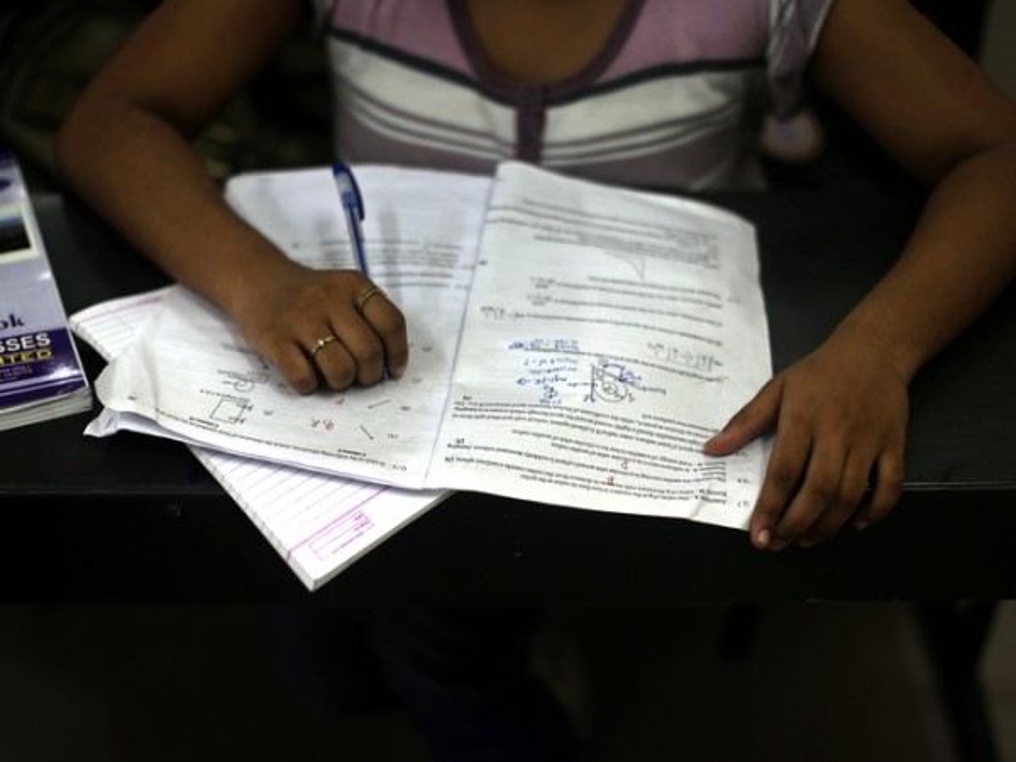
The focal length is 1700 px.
The real width of the blue pen is roughly 0.5 inches.
Judging from the image, the textbook at (x=493, y=346) is about 15.4 inches long.
The blue pen is at a depth of 41.4 inches.
